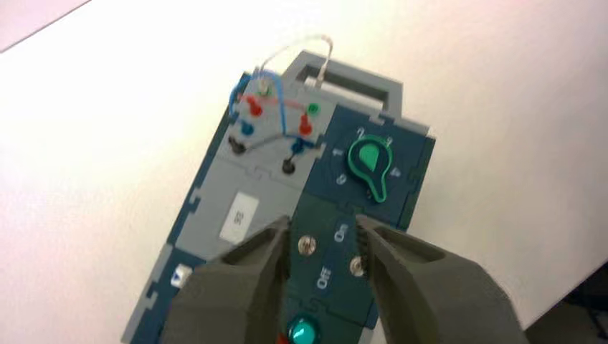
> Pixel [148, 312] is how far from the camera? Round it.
30 centimeters
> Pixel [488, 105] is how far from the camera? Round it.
42 centimeters
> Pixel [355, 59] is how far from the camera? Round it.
44 centimeters
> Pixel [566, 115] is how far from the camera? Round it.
41 centimeters
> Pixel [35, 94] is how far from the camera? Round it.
44 centimeters
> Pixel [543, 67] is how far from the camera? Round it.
43 centimeters
